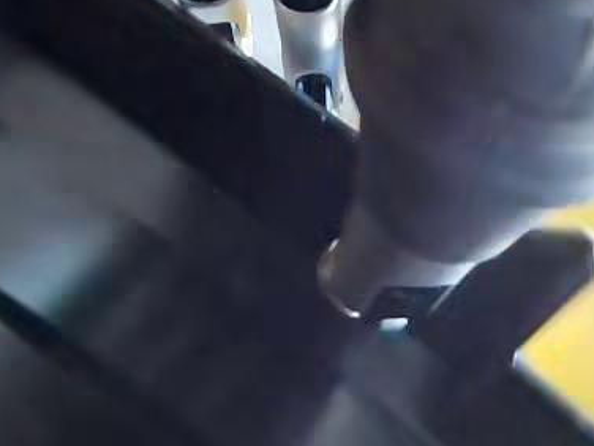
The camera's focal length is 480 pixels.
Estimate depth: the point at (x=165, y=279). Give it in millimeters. 117 millimeters
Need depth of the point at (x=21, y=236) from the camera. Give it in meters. 0.124 meters
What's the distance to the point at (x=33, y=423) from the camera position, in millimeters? 95 millimeters
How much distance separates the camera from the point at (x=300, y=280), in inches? 4.3 inches
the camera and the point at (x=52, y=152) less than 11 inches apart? yes
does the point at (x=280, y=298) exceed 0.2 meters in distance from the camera no
